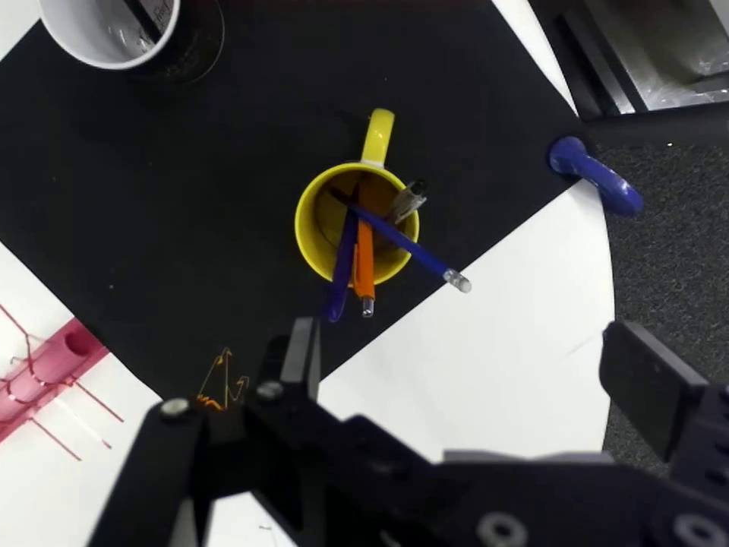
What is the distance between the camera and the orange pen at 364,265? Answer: 34 cm
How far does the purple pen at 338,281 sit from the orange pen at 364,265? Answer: 2 cm
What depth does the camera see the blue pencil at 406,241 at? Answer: 33 cm
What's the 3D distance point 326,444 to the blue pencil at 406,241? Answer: 24 cm
